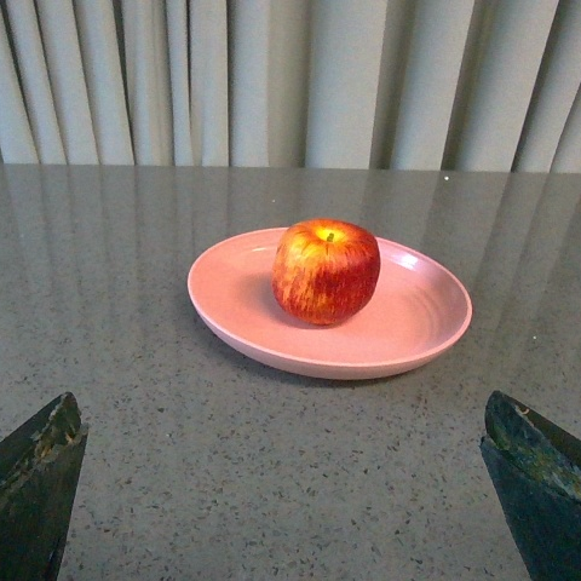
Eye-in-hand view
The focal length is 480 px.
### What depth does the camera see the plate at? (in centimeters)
34.4 centimetres.

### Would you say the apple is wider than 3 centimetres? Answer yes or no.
Yes.

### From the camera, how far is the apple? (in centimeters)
29.4 centimetres.

